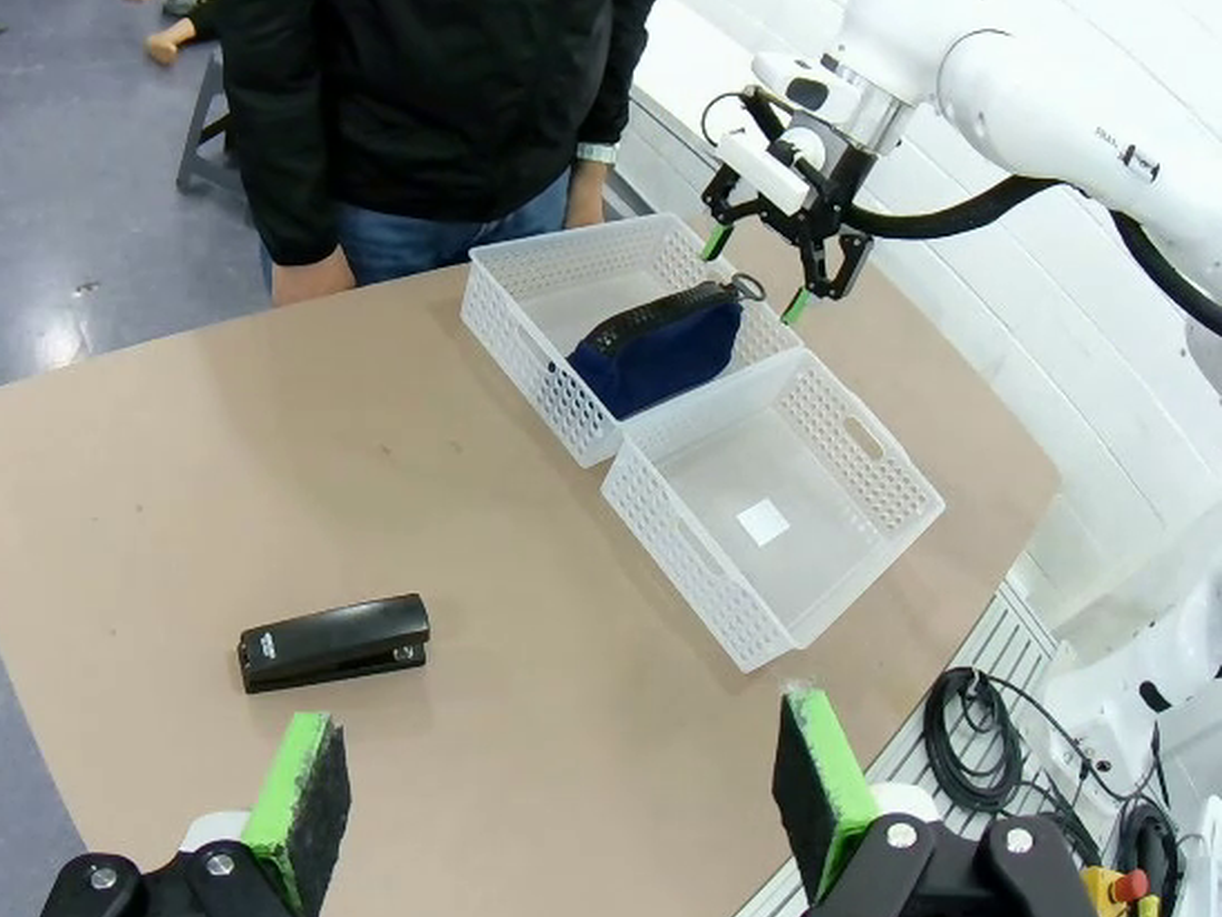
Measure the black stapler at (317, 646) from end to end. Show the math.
Actual size ≈ 11.7 cm
Endpoints: (239, 661), (430, 627)
Size in pixels = sqrt((430 - 239)^2 + (661 - 627)^2) = 194 px
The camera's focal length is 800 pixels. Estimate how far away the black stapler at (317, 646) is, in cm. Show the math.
Distance from the camera = focal length * actual size / size in pixels = 800 * 11.7 / 194 = 48.2 cm
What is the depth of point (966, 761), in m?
0.829
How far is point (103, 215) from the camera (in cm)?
184.9
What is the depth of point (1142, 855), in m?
0.743
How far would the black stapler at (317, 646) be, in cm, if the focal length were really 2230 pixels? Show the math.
Distance from the camera = focal length * actual size / size in pixels = 2230 * 11.7 / 194 = 134.5 cm
